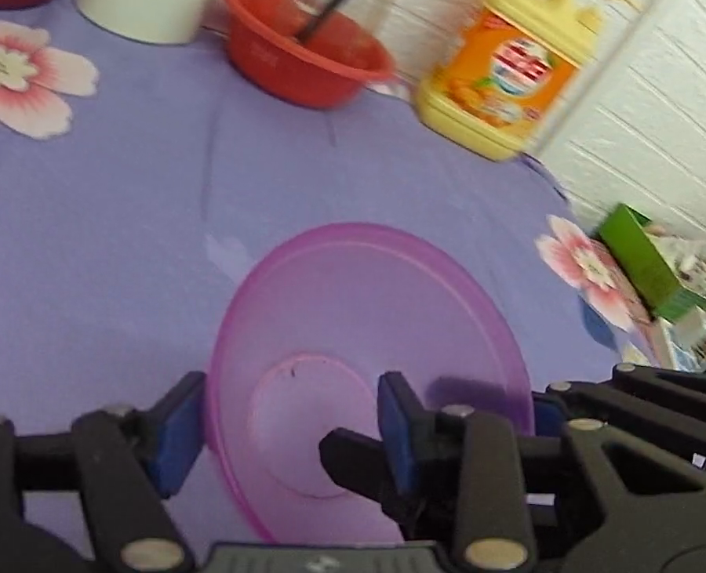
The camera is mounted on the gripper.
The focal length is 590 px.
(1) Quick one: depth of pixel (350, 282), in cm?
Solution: 16.8
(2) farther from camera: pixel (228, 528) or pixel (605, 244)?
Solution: pixel (605, 244)
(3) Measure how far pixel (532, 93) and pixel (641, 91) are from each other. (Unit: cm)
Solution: 29.7
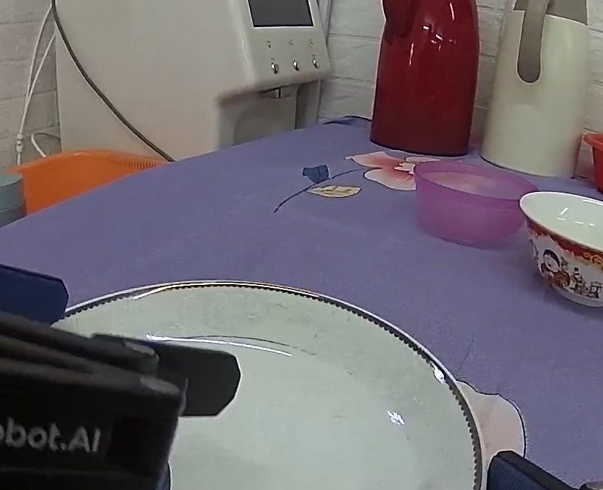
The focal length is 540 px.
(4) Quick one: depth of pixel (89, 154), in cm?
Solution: 87.5
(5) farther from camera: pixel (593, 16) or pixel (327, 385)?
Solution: pixel (593, 16)
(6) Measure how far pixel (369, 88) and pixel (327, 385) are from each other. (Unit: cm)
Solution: 78.7
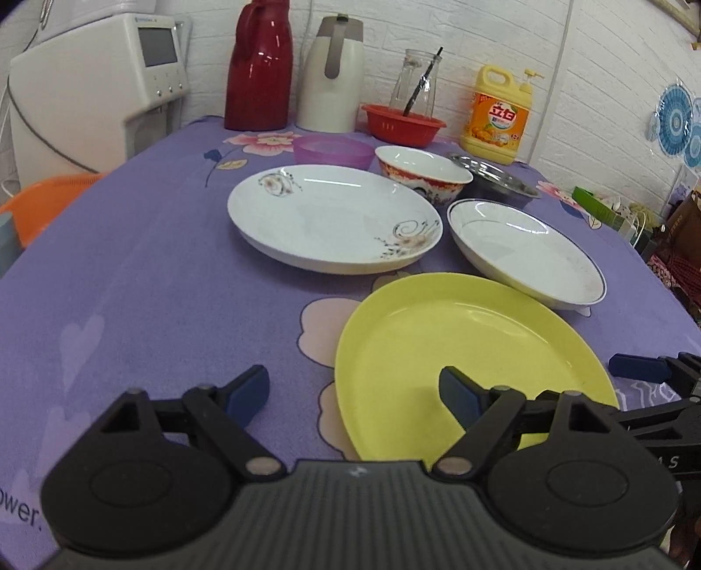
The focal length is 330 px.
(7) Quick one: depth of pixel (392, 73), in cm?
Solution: 67.0
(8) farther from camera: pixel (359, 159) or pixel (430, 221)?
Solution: pixel (359, 159)
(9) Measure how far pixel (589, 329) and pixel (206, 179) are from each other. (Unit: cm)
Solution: 43.5
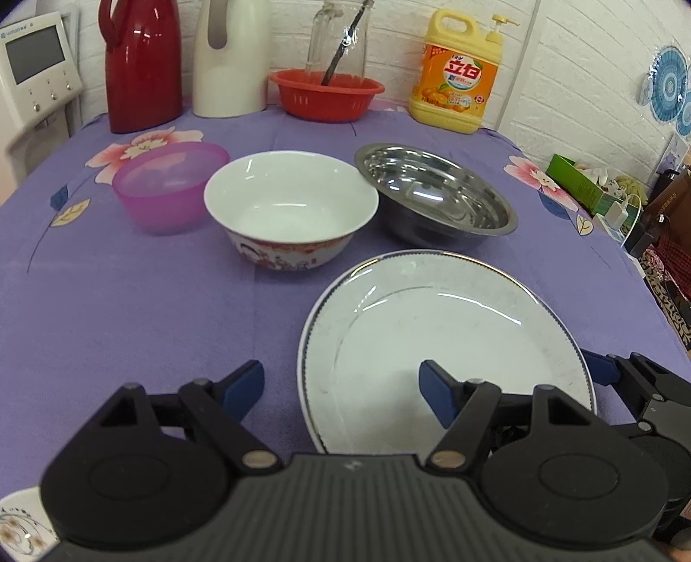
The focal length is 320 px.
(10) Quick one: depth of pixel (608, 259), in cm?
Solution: 32.9
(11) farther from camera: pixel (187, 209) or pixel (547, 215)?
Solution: pixel (547, 215)
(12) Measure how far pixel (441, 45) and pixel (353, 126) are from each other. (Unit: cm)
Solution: 23.0
